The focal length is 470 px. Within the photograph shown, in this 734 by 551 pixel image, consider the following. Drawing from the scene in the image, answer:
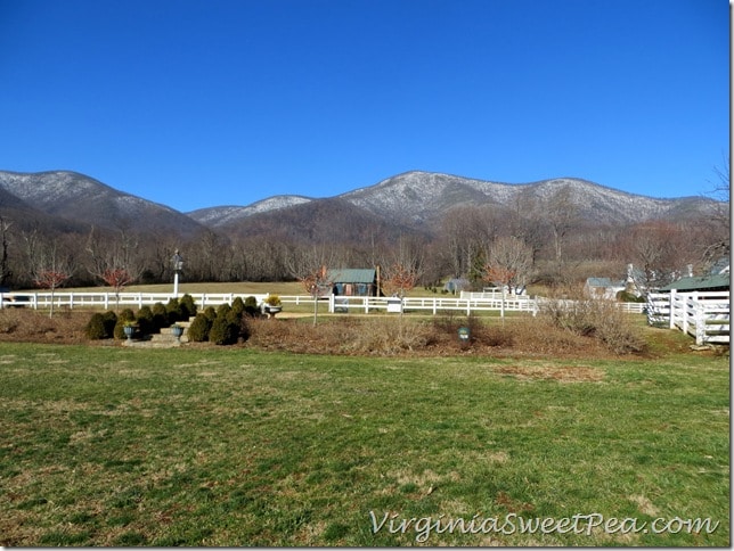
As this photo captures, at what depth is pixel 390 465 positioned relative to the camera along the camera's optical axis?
16.2 ft

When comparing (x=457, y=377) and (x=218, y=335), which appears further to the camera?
(x=218, y=335)

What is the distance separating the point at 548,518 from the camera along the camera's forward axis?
3801 millimetres

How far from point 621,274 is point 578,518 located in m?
58.8

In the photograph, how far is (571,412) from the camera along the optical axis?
23.5 feet

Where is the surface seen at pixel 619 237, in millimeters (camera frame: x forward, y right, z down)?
(73250, 39166, -5924)

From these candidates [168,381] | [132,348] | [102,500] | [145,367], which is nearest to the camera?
[102,500]

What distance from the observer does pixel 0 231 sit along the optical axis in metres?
47.2

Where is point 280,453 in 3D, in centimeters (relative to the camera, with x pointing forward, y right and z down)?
(529, -96, 200)

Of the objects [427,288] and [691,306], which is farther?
[427,288]

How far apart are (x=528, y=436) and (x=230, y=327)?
12.1m

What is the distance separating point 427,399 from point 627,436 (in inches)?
124

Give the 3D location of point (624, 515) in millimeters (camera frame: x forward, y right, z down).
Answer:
(3850, 2096, 1956)

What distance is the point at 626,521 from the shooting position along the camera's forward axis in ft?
12.3

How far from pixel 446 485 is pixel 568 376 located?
7.14m

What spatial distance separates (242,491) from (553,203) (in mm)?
62141

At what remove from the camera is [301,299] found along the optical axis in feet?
106

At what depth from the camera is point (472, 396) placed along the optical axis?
832 cm

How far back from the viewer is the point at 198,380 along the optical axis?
9.68 metres

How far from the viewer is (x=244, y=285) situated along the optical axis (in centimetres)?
6322

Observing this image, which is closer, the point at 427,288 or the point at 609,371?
the point at 609,371

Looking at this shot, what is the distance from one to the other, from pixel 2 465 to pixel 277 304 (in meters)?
22.9

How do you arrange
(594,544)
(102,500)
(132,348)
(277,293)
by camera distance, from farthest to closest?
(277,293) > (132,348) > (102,500) > (594,544)
